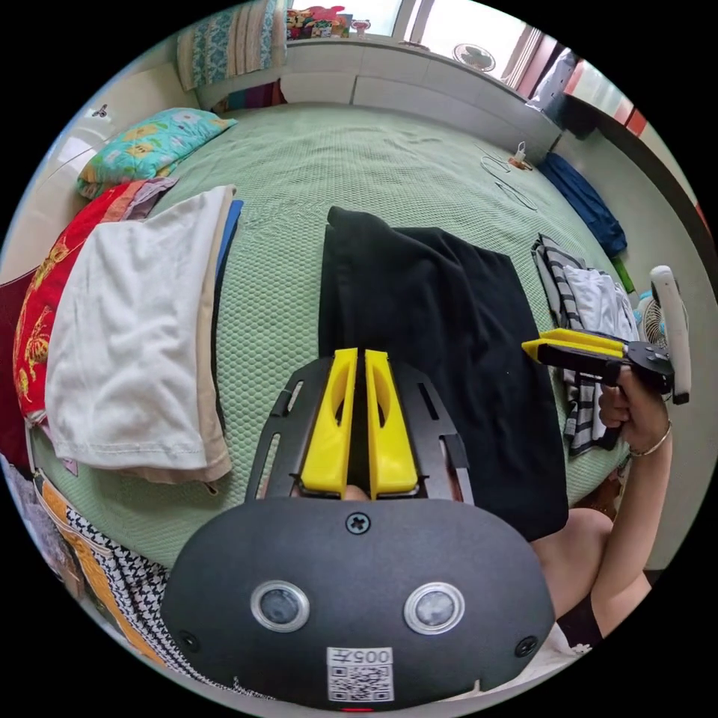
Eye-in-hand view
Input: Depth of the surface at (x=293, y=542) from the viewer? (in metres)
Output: 0.041 metres
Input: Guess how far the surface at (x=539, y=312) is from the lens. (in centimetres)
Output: 29.2 centimetres
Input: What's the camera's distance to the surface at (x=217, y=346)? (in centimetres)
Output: 20.1 centimetres
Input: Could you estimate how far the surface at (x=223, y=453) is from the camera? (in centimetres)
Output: 16.5 centimetres
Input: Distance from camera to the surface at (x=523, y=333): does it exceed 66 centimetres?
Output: nope
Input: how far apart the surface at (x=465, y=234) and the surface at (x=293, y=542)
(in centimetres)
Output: 43.6 centimetres
